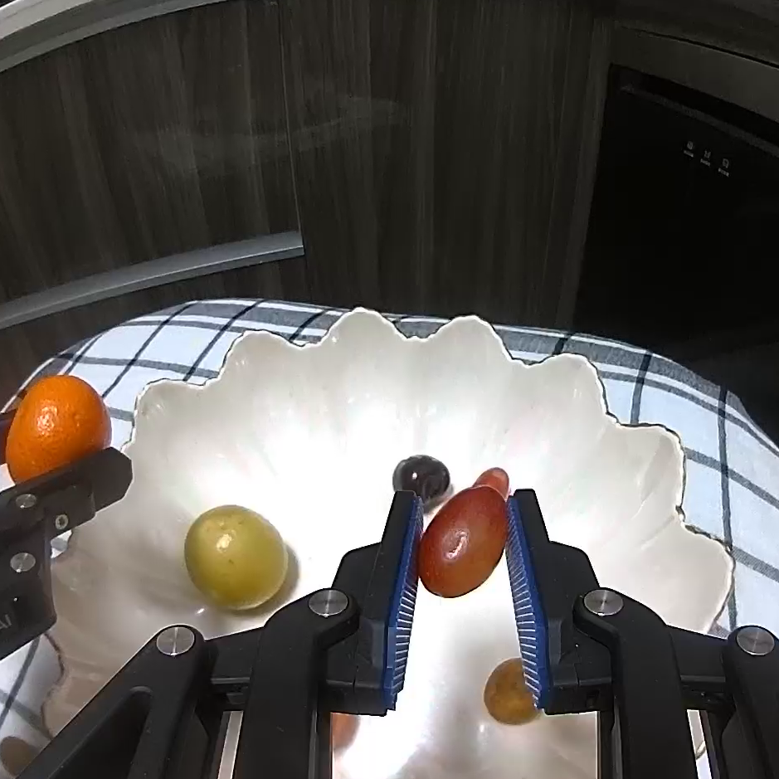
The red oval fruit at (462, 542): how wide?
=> about 0.018 m
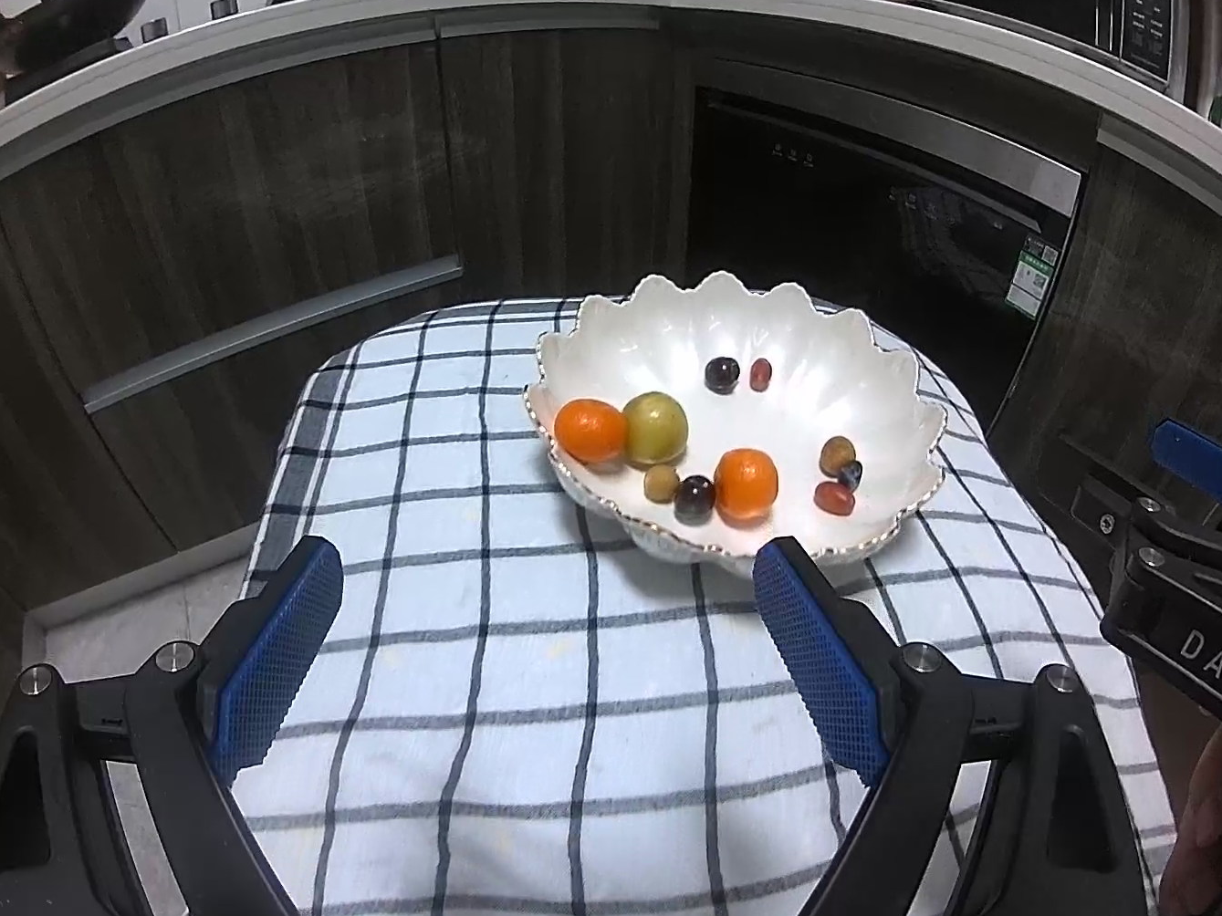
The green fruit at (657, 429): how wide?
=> about 0.041 m
